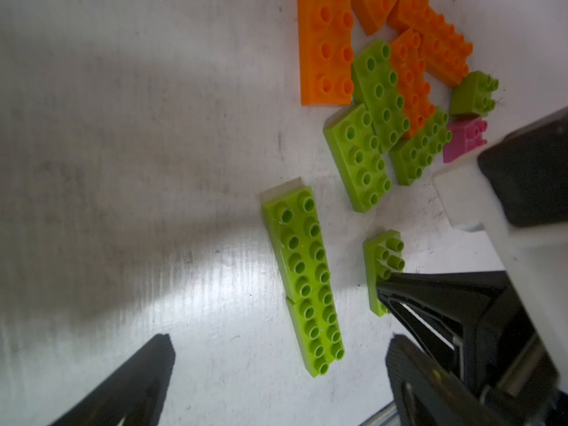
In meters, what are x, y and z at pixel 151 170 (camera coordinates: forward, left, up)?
(0.106, 0.060, 0.018)

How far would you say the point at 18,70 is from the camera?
0.08 meters

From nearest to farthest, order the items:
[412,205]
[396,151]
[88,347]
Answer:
[88,347] → [396,151] → [412,205]

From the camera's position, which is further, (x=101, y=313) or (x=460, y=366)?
(x=460, y=366)

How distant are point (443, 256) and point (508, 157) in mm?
209

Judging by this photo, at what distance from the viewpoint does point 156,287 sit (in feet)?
0.38

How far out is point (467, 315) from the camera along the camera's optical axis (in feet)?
0.44

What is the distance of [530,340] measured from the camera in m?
0.12

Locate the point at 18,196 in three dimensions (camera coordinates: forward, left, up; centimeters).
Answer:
(8.5, 9.7, 0.6)

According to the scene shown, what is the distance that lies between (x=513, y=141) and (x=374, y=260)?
11.7 centimetres

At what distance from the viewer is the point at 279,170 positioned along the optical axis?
5.52 inches

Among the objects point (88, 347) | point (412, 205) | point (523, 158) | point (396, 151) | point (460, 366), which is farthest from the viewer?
point (412, 205)

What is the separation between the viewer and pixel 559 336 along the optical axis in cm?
9.2

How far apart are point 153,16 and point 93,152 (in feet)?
0.19

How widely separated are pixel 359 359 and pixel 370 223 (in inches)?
4.56

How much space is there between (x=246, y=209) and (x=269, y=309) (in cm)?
6.4

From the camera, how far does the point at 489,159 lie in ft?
0.30

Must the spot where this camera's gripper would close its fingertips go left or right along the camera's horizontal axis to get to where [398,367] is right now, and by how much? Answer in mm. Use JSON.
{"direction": "right", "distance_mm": 43}

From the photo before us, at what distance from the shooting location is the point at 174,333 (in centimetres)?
12.3

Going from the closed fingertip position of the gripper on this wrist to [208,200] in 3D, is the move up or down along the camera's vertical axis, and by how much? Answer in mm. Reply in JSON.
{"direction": "up", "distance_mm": 56}

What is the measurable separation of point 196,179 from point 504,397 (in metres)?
0.16

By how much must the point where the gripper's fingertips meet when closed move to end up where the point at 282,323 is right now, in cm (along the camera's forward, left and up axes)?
(6.5, -0.1, -1.9)

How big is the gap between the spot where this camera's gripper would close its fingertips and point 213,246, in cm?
5.8

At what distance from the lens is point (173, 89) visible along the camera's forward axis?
10.5 cm

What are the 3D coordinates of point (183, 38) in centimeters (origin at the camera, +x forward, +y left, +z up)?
(10.4, 4.5, 7.2)

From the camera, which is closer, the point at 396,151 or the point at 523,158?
the point at 523,158

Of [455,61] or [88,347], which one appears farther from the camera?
[455,61]
